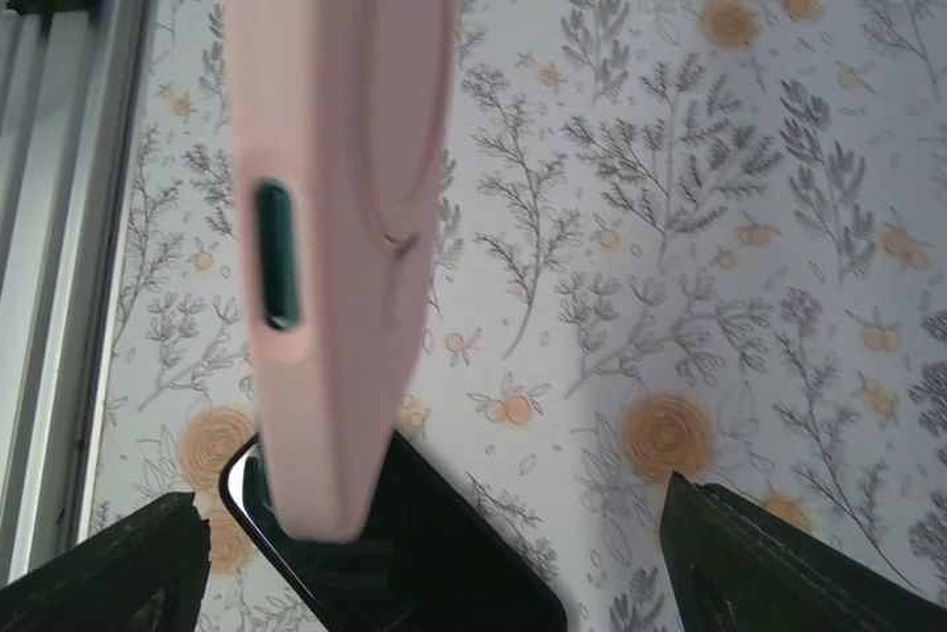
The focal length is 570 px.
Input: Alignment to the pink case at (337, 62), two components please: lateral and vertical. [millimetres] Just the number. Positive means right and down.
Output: -13, -71
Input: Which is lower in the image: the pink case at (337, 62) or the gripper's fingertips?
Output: the gripper's fingertips
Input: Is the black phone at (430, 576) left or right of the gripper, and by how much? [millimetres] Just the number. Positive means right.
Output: -6
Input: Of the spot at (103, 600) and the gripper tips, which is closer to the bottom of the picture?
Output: the spot at (103, 600)
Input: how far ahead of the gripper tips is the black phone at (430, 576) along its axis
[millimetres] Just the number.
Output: 94
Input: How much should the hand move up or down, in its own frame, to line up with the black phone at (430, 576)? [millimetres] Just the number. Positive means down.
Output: 123
